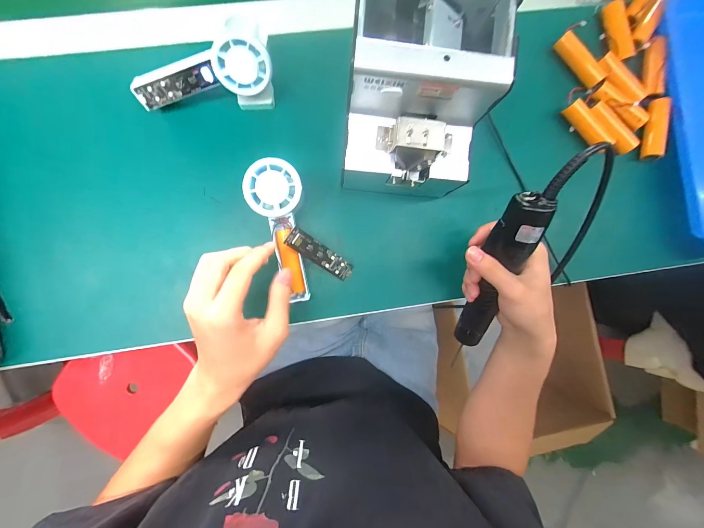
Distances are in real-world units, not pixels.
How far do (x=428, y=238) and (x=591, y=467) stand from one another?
1400 millimetres

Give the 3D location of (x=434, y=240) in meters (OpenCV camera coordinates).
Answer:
(0.105, -0.029, 0.382)

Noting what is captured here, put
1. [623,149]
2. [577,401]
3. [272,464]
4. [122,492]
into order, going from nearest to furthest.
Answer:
[272,464] → [122,492] → [623,149] → [577,401]

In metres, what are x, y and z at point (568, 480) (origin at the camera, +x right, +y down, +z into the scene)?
(0.865, 0.867, 1.197)

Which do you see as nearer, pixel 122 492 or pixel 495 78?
pixel 495 78

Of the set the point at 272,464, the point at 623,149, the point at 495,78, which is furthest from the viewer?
the point at 623,149

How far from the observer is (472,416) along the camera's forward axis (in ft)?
1.32

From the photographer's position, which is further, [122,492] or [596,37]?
[596,37]

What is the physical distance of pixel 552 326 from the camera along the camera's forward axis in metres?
0.31

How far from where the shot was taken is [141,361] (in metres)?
0.64

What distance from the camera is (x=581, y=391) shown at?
0.86 meters

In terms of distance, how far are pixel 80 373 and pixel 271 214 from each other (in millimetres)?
637

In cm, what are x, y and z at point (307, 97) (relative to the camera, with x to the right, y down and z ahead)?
(-5.2, -19.6, 35.3)

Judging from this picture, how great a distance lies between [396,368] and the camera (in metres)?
0.53

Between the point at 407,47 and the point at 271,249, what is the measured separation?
7.78 inches

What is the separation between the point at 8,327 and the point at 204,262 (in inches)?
10.88

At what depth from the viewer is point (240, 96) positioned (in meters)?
0.35

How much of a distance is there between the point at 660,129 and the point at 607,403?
75.3 centimetres

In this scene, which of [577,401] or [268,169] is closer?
[268,169]

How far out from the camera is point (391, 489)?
0.918 ft

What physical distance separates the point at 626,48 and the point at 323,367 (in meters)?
0.60

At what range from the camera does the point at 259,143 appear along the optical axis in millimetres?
370

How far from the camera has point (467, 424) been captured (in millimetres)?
409
